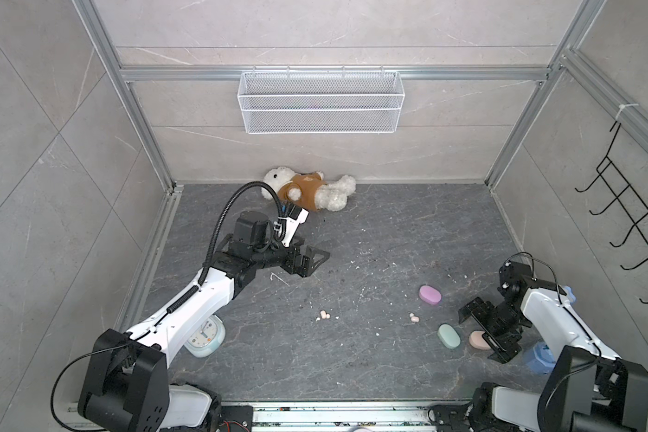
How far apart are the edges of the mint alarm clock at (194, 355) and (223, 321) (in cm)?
10.2
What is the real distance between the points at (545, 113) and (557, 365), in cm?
83.4
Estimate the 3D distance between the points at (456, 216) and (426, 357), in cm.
50.4
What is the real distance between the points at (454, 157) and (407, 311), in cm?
59.0
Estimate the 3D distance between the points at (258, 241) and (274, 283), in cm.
34.6
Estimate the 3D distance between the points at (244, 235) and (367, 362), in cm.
46.4
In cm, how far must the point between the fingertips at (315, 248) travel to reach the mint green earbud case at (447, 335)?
40.8
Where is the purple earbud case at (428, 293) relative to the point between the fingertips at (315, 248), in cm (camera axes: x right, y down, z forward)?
31.2, 14.0, 12.0
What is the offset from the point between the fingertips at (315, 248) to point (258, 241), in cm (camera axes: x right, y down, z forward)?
-11.3, -2.9, -14.8
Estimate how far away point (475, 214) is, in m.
1.152
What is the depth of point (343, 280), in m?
0.983
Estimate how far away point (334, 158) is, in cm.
119.5
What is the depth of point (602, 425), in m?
0.418
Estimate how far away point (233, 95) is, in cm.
86.8
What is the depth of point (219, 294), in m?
0.563
